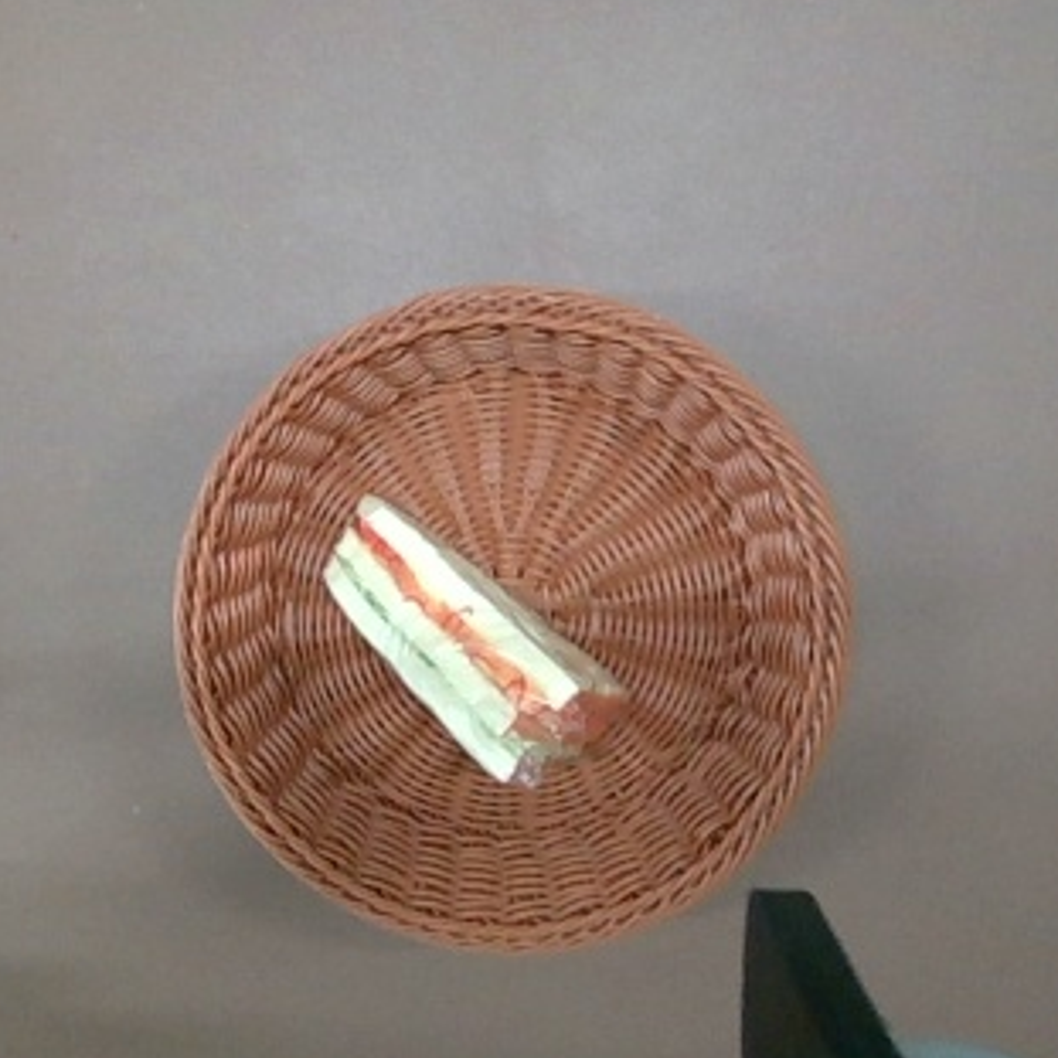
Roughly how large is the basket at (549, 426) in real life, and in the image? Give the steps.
True size ≈ 29.0 cm
Edges: (178, 620), (848, 620)
Size in the image = 848 − 178 = 670 px
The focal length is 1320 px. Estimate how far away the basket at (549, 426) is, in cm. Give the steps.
Distance from the camera = focal length × true size ÷ size in the image = 1320 × 29.0 ÷ 670 = 57.1 cm
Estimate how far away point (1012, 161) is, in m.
0.60
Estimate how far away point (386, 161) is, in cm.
61.3
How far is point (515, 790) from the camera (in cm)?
62.0
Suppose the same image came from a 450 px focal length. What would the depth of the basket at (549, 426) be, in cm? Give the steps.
Distance from the camera = focal length × true size ÷ size in the image = 450 × 29.0 ÷ 670 = 19.5 cm
